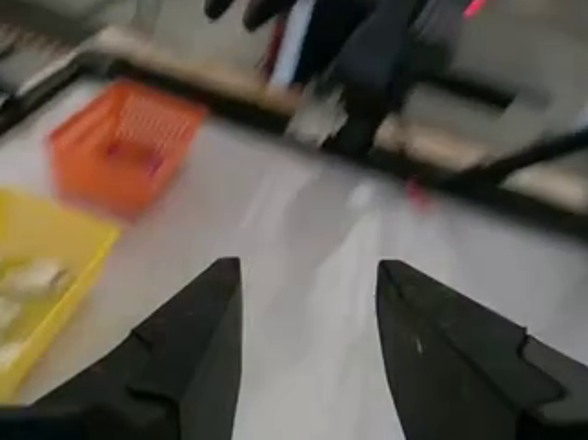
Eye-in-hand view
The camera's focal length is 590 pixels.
The left-right offset of the yellow basket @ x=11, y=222 with respect to the end effector is twenty-one centimetres left.
The approach-axis offset between the TCP and the yellow basket is thirty-four centimetres.
